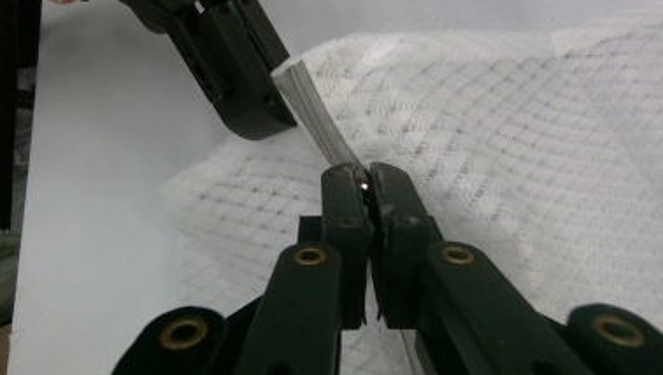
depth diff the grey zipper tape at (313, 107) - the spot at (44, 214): -0.08 m.
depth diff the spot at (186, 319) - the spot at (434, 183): -0.04 m.
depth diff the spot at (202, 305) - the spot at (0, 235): -0.12 m.
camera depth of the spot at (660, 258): 0.11 m.
